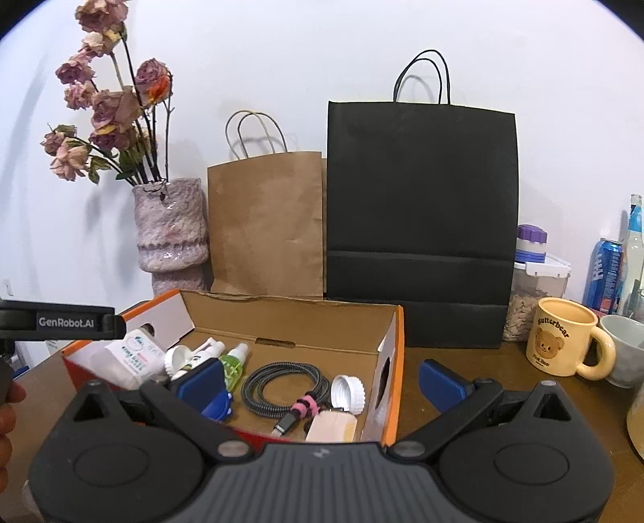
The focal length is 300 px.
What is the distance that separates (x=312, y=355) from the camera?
38.7 centimetres

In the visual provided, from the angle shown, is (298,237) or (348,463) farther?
(298,237)

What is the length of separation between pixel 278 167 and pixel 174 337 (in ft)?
0.98

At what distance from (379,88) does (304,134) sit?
15.2 centimetres

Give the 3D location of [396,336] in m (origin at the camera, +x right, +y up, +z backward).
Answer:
(0.073, -0.046, -0.289)

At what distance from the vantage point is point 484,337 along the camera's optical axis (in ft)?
1.24

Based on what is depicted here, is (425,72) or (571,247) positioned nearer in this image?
(425,72)

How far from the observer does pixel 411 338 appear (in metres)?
0.40

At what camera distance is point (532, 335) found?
336mm

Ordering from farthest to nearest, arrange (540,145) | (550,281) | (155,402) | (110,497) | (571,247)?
(571,247) > (540,145) > (550,281) > (155,402) > (110,497)

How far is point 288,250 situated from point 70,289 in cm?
79.8

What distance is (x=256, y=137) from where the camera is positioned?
470 mm

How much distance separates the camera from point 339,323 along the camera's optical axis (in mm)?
381

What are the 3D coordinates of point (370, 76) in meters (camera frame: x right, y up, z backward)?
(0.078, 0.354, -0.398)

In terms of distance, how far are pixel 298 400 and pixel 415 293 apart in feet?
0.70

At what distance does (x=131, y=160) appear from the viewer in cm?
39.4

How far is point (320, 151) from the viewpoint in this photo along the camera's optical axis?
41.8 centimetres

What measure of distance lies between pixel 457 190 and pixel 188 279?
1.446ft

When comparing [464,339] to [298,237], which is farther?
[298,237]

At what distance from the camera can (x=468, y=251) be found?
354mm

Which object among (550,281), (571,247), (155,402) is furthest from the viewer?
(571,247)

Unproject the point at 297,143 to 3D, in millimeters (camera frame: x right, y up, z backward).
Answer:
(-44, 248, -462)
